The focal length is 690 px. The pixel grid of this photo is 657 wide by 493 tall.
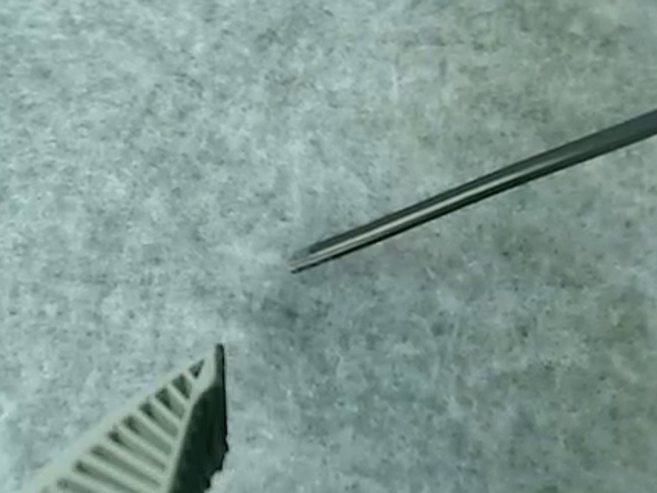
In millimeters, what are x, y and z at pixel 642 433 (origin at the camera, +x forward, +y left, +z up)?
(163, -72, -43)

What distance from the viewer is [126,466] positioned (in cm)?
8.8

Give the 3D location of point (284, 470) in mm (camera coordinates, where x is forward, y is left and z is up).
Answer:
(152, 10, -49)

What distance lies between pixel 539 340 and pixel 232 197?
0.252 feet

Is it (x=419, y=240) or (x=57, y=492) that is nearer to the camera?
(x=57, y=492)

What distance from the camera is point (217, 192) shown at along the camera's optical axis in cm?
15.3

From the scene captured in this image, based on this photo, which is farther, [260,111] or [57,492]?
[260,111]

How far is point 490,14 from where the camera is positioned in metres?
0.163

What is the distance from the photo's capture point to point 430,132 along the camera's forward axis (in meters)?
0.160

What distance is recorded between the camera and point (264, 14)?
15.6cm

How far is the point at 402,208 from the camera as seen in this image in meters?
0.158

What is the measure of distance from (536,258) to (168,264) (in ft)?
0.274

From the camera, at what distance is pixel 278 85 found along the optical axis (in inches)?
6.12

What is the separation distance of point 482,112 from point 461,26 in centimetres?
2.1

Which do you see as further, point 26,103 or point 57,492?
point 26,103

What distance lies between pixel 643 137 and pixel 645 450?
0.072 metres

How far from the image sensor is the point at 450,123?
0.160m

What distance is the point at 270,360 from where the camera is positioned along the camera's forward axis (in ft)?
0.500

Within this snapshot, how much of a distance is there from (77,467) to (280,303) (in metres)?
0.070

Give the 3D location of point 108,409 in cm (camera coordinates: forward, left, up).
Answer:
(14.7, 4.7, -3.5)

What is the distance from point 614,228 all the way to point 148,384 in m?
0.112
